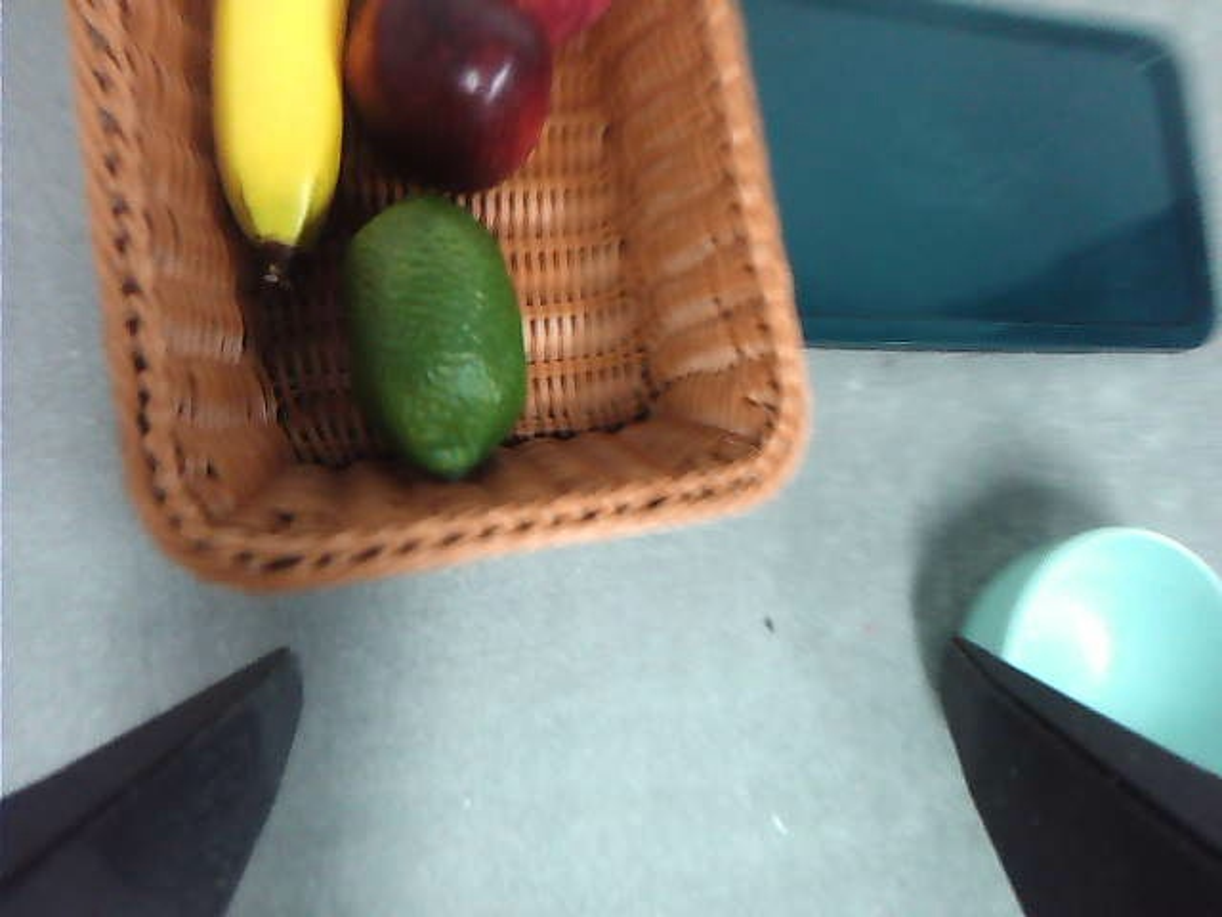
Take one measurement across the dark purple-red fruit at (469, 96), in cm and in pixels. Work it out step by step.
Real span ≈ 6.1 cm
Opposite edges: (350, 96), (548, 96)
Span in the image = 548 - 350 = 198 px
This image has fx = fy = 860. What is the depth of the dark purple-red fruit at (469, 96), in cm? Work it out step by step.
Depth = focal length × real span / span in the image = 860 × 6.1 / 198 = 26.5 cm
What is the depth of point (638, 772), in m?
0.314
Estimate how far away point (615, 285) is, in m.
0.322
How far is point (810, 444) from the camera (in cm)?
35.2
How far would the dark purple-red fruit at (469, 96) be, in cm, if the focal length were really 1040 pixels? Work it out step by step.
Depth = focal length × real span / span in the image = 1040 × 6.1 / 198 = 32.0 cm
